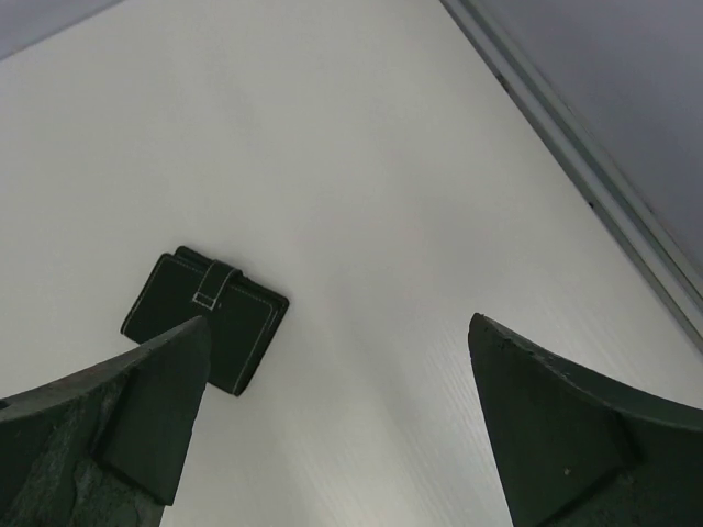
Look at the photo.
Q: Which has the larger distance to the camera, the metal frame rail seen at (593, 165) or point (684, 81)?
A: It's the metal frame rail seen at (593, 165).
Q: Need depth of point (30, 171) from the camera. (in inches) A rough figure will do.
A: Around 15 in.
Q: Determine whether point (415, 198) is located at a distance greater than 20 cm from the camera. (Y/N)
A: Y
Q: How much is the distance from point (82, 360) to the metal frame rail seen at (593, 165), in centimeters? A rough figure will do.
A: I get 43 cm.
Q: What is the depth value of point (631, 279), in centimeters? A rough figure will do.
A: 31 cm.
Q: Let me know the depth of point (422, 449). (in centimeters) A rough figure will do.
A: Roughly 29 cm from the viewpoint.
